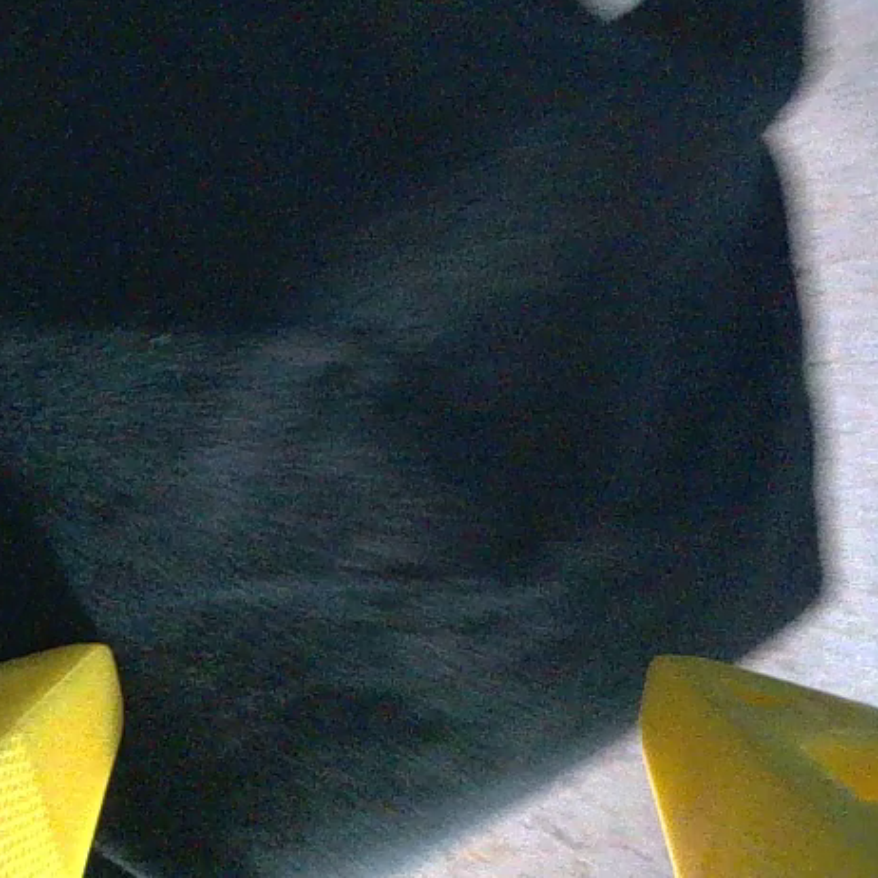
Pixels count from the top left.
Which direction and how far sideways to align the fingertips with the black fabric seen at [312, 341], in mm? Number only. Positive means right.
-9
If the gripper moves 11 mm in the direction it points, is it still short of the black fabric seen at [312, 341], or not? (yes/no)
yes
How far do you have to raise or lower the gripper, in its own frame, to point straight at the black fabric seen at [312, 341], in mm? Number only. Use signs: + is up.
37
